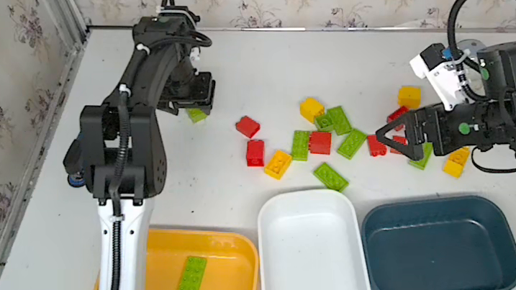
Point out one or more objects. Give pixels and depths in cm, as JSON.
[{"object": "long green lego brick", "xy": [193, 268], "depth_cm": 86.7}, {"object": "dark teal plastic tray", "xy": [431, 250], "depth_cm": 91.6}, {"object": "white plastic tray", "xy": [316, 286], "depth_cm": 85.6}]
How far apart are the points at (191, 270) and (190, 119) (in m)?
0.311
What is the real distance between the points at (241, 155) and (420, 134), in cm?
43.7
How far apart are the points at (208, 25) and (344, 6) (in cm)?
32.6
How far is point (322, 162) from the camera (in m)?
1.002
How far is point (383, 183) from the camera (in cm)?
97.6
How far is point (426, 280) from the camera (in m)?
0.894
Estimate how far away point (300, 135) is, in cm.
104.3
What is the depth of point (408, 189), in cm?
97.7
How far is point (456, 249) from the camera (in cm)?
92.6
